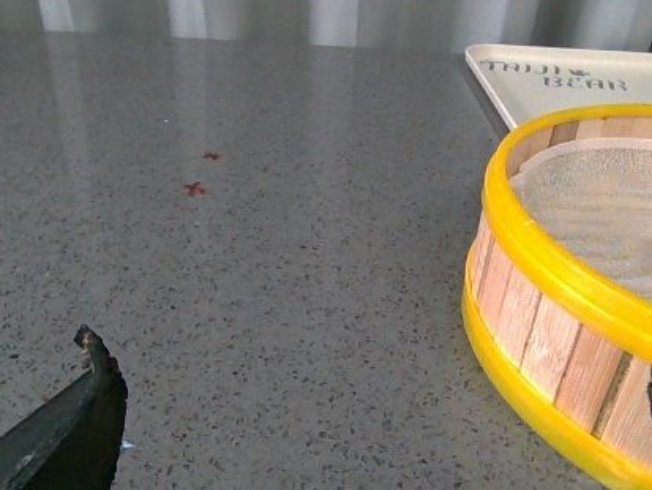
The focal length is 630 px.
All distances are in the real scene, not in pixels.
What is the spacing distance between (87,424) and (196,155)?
35.1cm

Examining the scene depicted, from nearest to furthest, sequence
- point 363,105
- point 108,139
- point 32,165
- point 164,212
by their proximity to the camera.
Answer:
point 164,212 → point 32,165 → point 108,139 → point 363,105

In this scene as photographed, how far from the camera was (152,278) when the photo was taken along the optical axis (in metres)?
0.299

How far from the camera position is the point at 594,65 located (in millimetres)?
662

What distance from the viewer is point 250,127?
0.470 meters

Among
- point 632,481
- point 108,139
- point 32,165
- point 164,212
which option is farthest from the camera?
point 108,139

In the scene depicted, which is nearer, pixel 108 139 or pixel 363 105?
pixel 108 139

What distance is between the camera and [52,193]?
1.204 ft

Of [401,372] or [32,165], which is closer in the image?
[401,372]

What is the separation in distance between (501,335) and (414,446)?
5.5cm

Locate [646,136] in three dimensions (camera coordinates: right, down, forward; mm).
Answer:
(175, -59, 342)

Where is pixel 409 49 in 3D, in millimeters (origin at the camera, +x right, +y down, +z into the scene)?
(91, -212, 687)

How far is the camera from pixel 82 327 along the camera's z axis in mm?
240

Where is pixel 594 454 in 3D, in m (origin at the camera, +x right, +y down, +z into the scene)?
(0.089, 0.069, 0.207)

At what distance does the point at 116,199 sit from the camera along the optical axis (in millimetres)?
364

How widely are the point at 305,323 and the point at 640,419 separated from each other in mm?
136

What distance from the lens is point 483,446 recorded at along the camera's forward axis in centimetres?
22.0

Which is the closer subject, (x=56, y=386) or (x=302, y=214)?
(x=56, y=386)

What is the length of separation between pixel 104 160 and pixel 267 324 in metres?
0.202

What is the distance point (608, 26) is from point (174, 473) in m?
0.654

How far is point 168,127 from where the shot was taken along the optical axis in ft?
1.517

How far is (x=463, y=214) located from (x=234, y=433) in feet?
0.664

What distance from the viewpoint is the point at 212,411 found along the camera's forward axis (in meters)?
0.230
